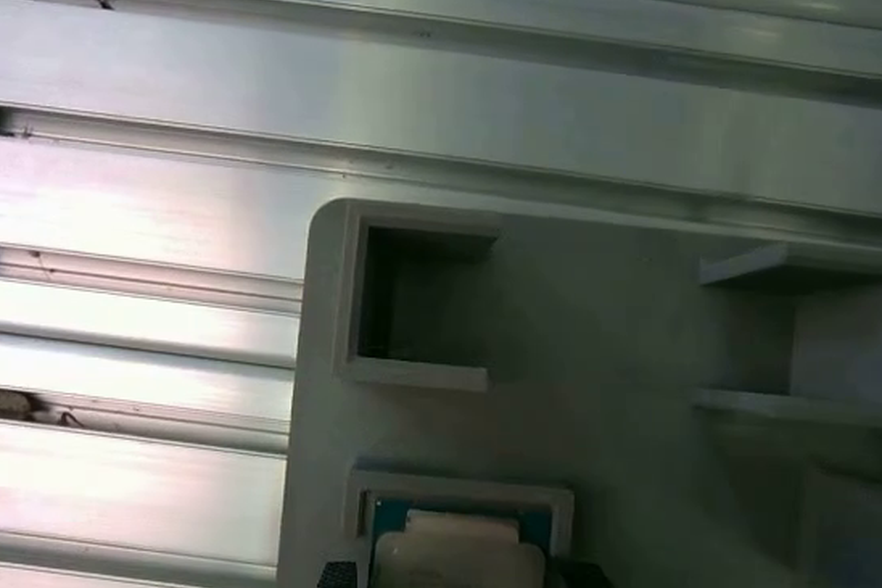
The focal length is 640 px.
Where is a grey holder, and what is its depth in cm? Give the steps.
Location: (850, 308)
Edges: (807, 419), (817, 246)
Size in the image = √((817 - 807)² + (419 - 246)²) = 173 px
Actual size ≈ 3.8 cm
Depth = focal length · actual size / size in the image = 640 · 3.8 / 173 = 14.1 cm
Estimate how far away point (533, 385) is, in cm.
17.2
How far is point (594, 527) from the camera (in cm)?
17.2
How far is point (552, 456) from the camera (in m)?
0.17
